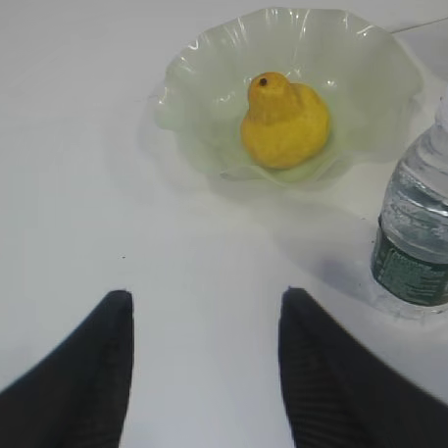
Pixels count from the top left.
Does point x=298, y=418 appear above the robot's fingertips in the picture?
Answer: No.
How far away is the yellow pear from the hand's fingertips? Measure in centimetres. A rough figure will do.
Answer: approx 28cm
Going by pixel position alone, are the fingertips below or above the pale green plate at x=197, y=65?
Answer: Below.
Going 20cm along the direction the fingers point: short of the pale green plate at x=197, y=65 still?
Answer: Yes.
